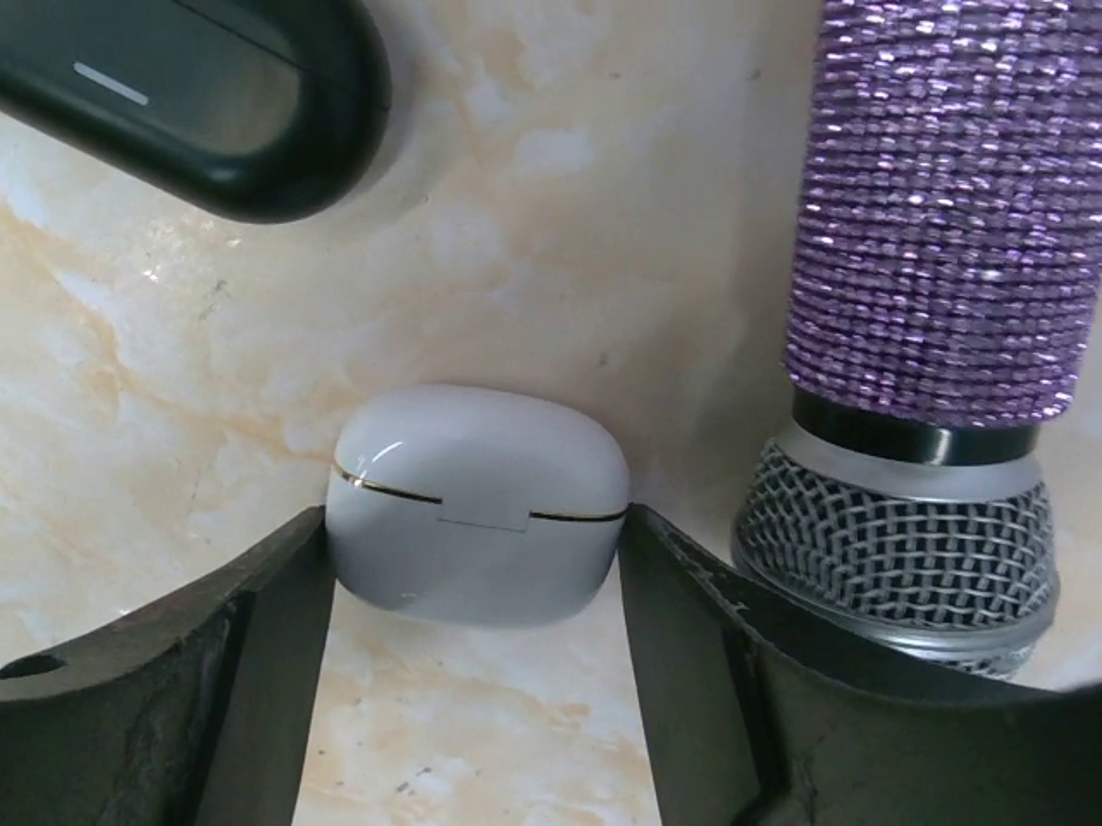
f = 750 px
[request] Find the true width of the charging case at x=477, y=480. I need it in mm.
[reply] About 51 mm.
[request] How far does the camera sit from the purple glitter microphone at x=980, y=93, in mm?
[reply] 90 mm or so.
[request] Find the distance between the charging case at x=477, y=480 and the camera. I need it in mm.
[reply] 126 mm or so.
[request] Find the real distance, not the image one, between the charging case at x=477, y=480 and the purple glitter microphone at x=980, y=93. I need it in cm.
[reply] It's about 8.8 cm.
